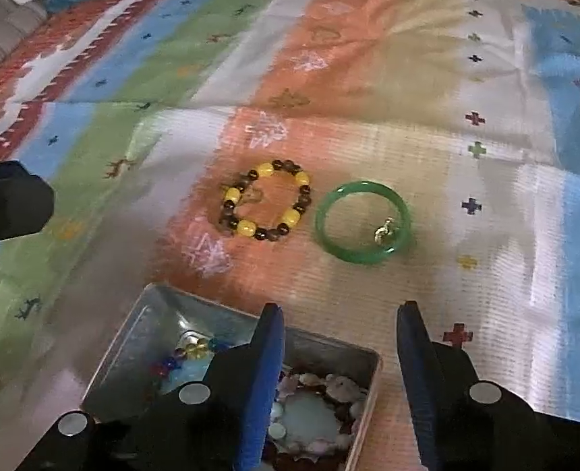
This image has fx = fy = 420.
Find out if the point at [70, 143] is farther than 59 cm from the camera
No
Estimate the distance between the camera and the point at [362, 54]. A rough figure will do.
45 cm
Is the point at [181, 372] located more distant from the camera compared to the point at [251, 19]?
No
Please identify which of the point at [339, 468] and the point at [499, 403] is nearest the camera.
The point at [499, 403]
Depth reading at the point at [307, 441]? A rough figure will do.
23 cm
